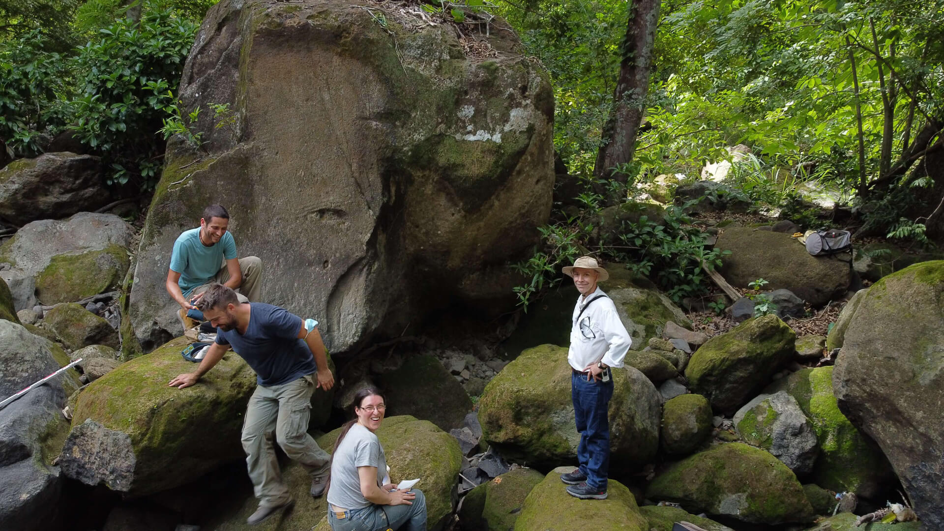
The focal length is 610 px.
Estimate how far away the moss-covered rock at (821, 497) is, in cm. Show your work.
Opposite edges: (805, 494), (835, 494)
Actual size ≈ 22.9 cm
Size in the image = 835 - 805 = 30 px
Depth = focal length * actual size / size in the image = 610 * 22.9 / 30 = 465.6 cm
